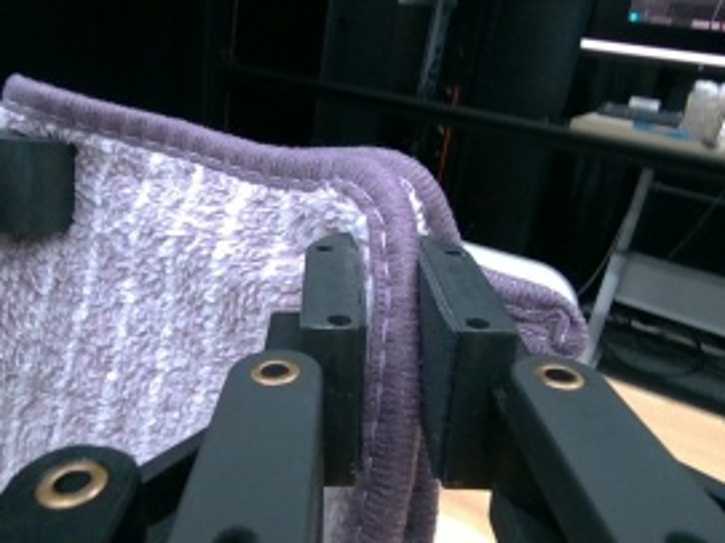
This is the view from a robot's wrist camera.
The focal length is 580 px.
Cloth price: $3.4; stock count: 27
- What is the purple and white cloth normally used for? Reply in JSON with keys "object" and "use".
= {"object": "purple and white cloth", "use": "drying or wiping things"}
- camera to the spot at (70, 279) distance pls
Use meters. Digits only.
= 0.139
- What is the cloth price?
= $3.4
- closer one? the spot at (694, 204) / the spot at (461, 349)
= spot at (461, 349)
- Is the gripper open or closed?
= Closed on the cloth's edge
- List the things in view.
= Purple and white cloth, black gripper, tables, part of a screen, bottles
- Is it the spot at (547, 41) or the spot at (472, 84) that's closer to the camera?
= spot at (547, 41)
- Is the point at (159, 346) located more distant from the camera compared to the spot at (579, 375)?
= Yes.
